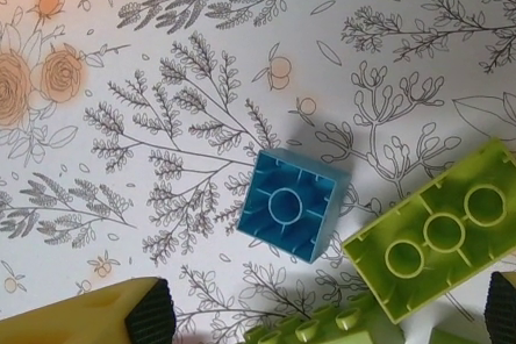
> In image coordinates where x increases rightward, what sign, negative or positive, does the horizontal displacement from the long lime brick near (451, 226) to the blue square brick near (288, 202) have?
negative
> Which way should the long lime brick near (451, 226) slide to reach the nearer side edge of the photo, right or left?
right
